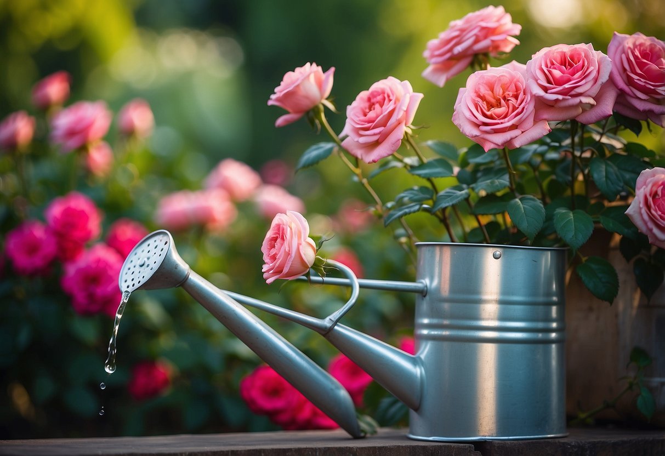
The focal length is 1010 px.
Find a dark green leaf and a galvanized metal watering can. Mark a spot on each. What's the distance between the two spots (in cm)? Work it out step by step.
Dark green leaf: at (599, 278), depth ~ 96.3 cm
Galvanized metal watering can: at (455, 340), depth ~ 93.9 cm
Difference across the image ~ 15.1 cm
Depth difference = 96.3 - 93.9 = 2.4 cm
Total distance = sqrt(difference across the image**2 + depth difference**2) = sqrt(15.1**2 + 2.4**2) = 15.3 cm
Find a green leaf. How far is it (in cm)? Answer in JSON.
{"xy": [433, 169], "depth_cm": 100.3}
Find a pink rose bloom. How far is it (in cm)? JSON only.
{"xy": [499, 108], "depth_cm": 90.6}
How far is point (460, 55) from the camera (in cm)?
103.1
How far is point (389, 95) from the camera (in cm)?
94.3
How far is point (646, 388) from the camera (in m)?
1.010
